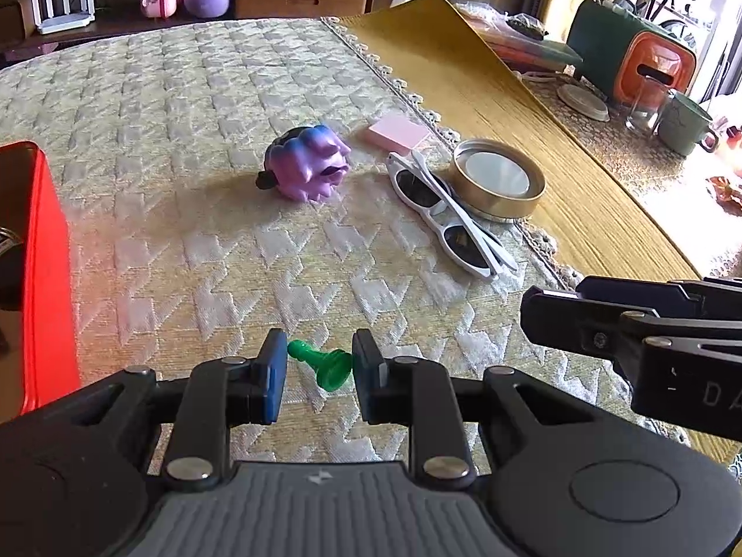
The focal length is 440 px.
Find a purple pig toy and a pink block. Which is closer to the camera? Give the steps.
Purple pig toy: pixel (305, 162), depth ≈ 26.3 cm
Pink block: pixel (396, 134), depth ≈ 35.1 cm
Depths: 26.3 < 35.1
Closer: purple pig toy
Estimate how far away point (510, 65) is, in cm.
55.5
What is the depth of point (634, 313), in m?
0.11
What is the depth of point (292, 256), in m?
0.26
